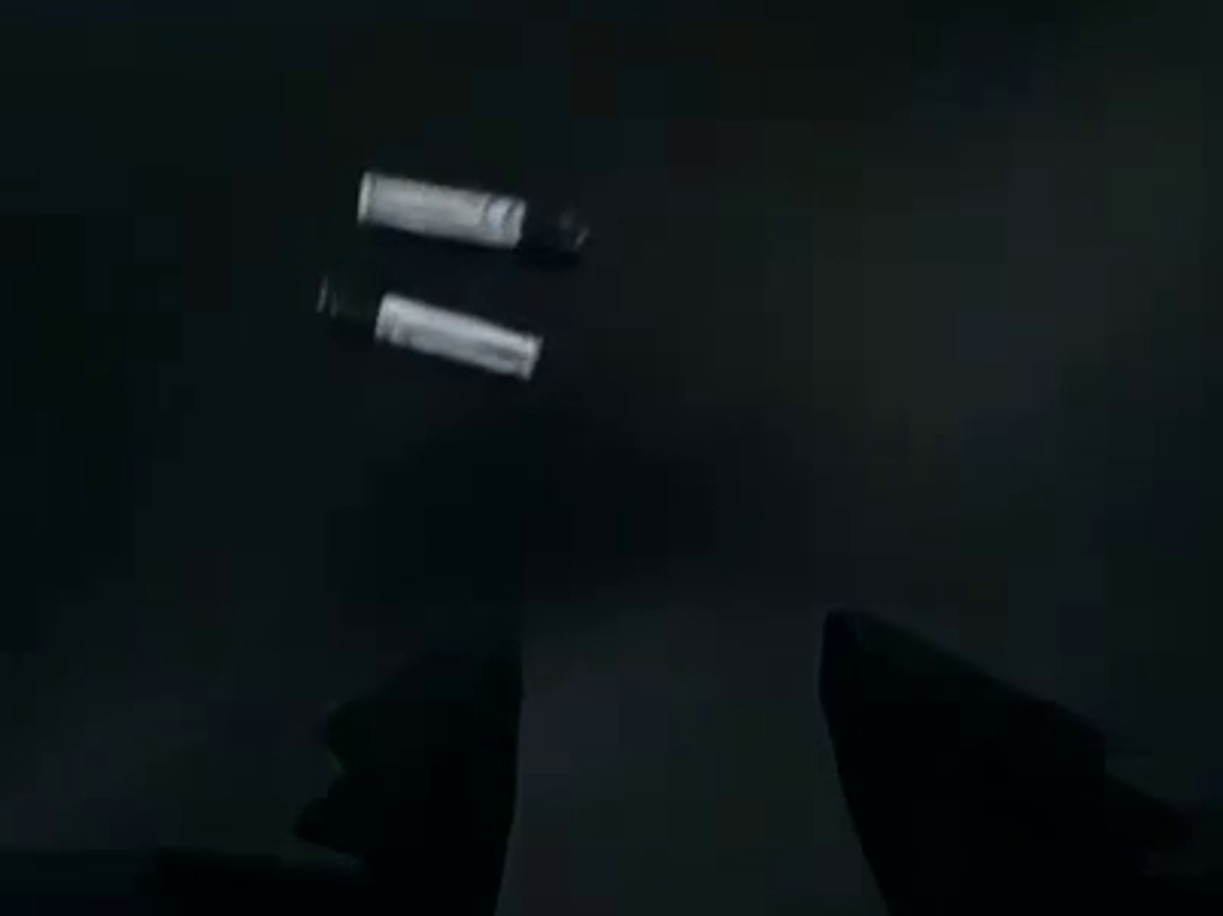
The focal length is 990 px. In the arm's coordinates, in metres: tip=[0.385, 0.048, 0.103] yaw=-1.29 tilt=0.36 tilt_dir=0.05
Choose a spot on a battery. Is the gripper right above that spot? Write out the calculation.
Battery: at (432, 210)
Spot straight below the gripper: (592, 573)
Error right in the picture ≈ -0.031 m
Error up in the picture ≈ 0.070 m
Picture right, in the arm's axes = (cos(yaw), sin(yaw)) = (cos(-1.29), sin(-1.29)) = (0.277, -0.961)
Picture up, in the arm's axes = (-sin(yaw), cos(yaw)) = (0.961, 0.277)
Move = error right × picture right + error up × picture up = -0.031 × (0.277, -0.961) + 0.070 × (0.961, 0.277) = (0.059, 0.049) m
New position = tip + move = (0.385, 0.048) + (0.059, 0.049) = (0.444, 0.097) m
Length of the move = √(0.059² + 0.049²) = 0.077 m
Lined up (within 0.02 m)? 0.077 ≥ 0.02, so no
